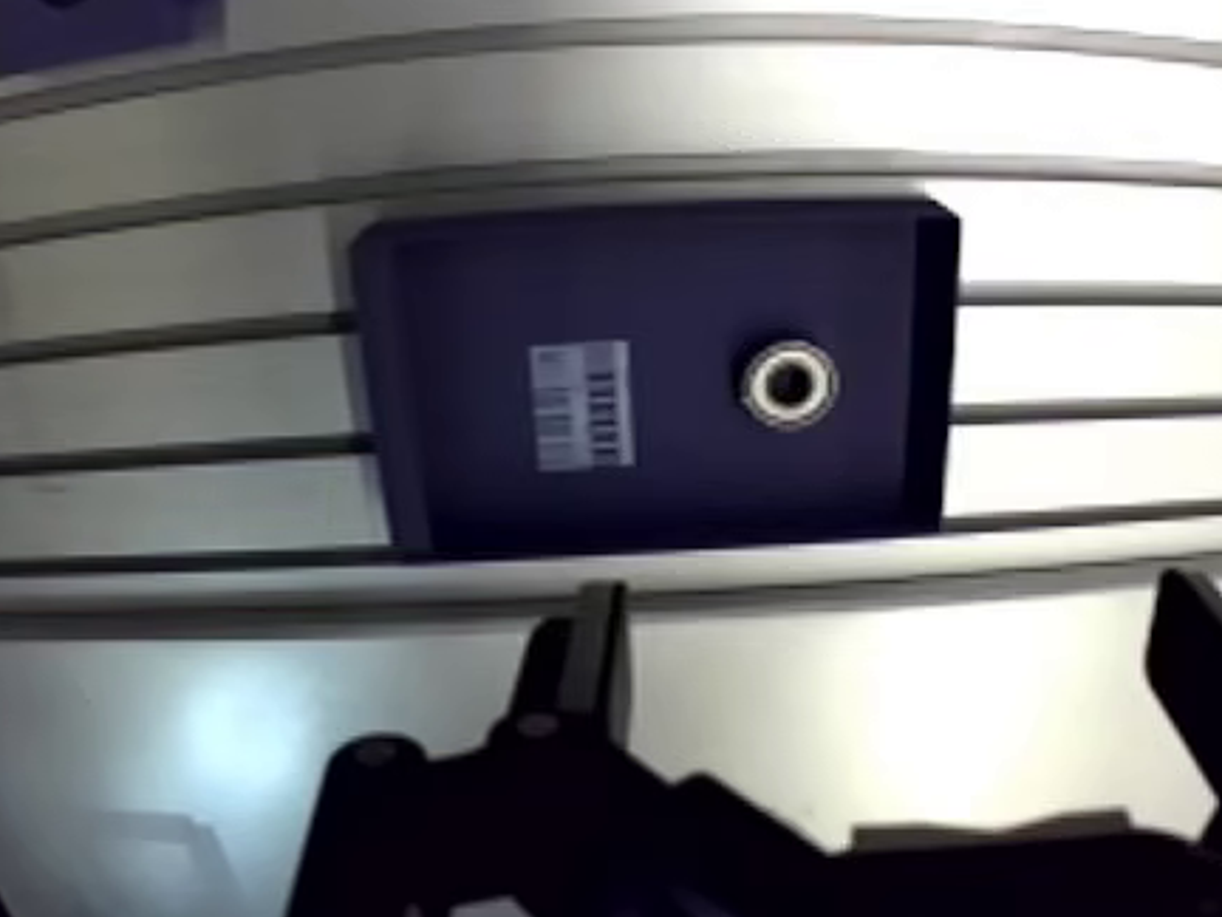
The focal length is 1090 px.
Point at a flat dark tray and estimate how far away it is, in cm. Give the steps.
Position in the image: (476, 474)
Edge pixels: (368, 391), (953, 362)
Span in the image = sqrt((953 - 368)**2 + (391 - 362)**2) = 586 px
Real span ~ 21.0 cm
Distance = focal length * real span / span in the image = 1090 * 21.0 / 586 = 39.1 cm
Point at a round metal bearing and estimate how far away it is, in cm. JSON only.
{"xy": [787, 383], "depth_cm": 40.4}
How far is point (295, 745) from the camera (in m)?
0.457
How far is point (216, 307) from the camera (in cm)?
38.1
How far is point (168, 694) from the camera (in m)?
0.440
